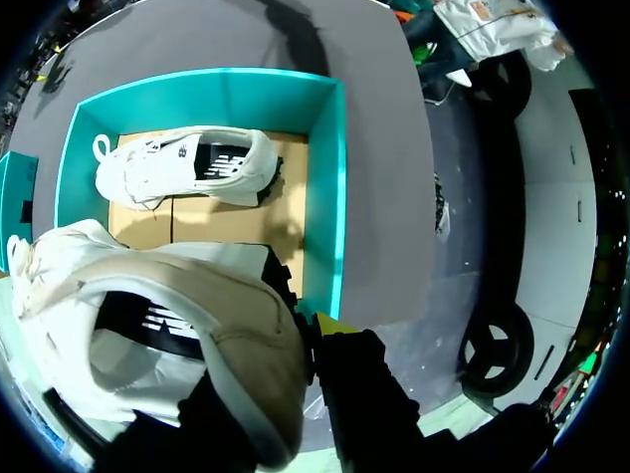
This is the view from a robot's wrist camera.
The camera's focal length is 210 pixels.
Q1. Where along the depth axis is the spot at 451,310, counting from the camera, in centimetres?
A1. Maybe 154.2 cm.

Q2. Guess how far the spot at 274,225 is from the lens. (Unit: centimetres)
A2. The camera is 31.4 cm from the spot at 274,225.

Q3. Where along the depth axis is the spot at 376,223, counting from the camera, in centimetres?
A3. Its depth is about 36.8 cm.

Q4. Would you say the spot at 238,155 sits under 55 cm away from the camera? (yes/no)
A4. Yes.

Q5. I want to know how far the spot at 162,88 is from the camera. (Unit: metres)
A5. It's roughly 0.150 m from the lens.

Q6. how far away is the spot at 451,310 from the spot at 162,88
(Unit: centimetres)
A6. About 216.1 cm.

